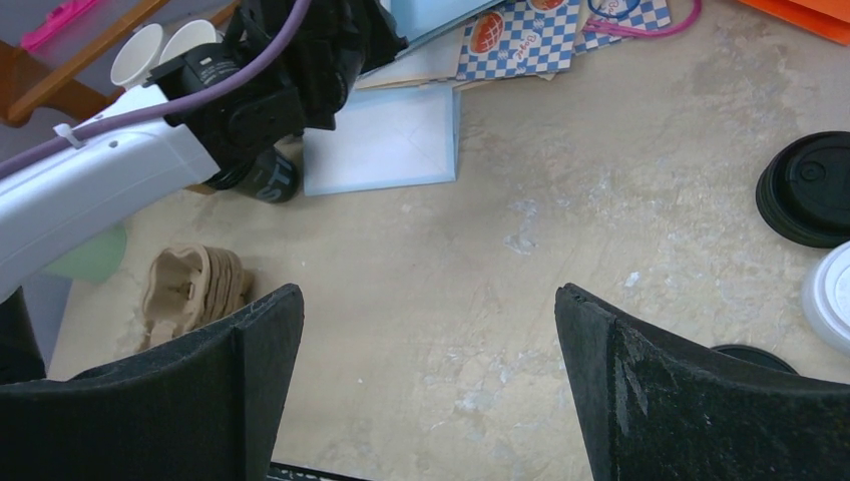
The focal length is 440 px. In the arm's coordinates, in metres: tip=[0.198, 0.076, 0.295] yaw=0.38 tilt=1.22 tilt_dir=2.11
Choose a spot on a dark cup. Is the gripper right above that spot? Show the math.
Dark cup: pixel (269, 178)
Going straight down, the gripper lands at: (554, 345)
Error right in the picture ≈ -0.309 m
Error up in the picture ≈ 0.200 m
Picture right, in the arm's axes = (cos(yaw), sin(yaw)) = (cos(0.38), sin(0.38)) = (0.929, 0.371)
Picture up, in the arm's axes = (-sin(yaw), cos(yaw)) = (-0.371, 0.929)
Move = error right × picture right + error up × picture up = -0.309 × (0.929, 0.371) + 0.200 × (-0.371, 0.929) = (-0.361, 0.071) m
Target = tip + move = (0.198, 0.076) + (-0.361, 0.071) = (-0.163, 0.147) m
Distance to move = √((-0.361)² + 0.071²) = 0.368 m
Lined up (within 0.02 m)? 0.368 ≥ 0.02, so no
